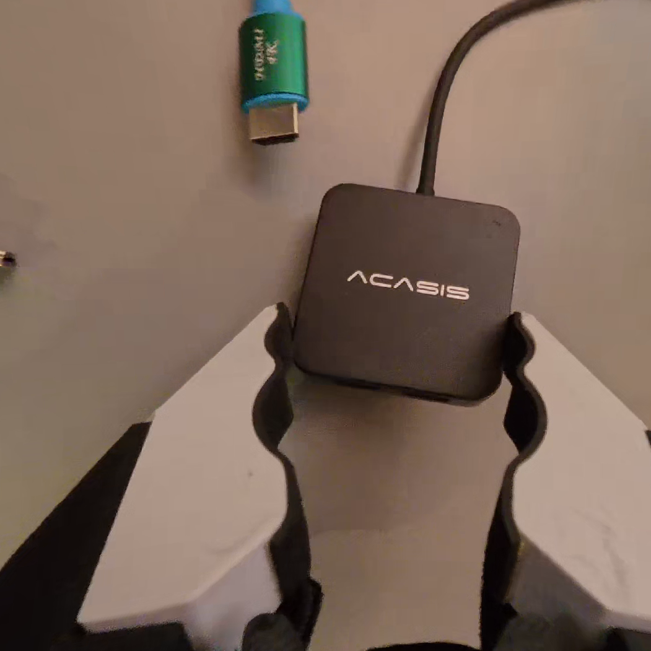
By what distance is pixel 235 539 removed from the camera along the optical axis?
7.1 centimetres

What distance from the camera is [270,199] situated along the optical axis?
170mm

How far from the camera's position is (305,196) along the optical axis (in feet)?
0.564

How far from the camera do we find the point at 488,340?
0.444 ft

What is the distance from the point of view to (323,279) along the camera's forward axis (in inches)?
5.71

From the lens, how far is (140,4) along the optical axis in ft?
0.545

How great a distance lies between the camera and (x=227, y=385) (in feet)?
0.340

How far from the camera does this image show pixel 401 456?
17.5 cm

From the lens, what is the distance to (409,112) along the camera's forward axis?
0.580 feet
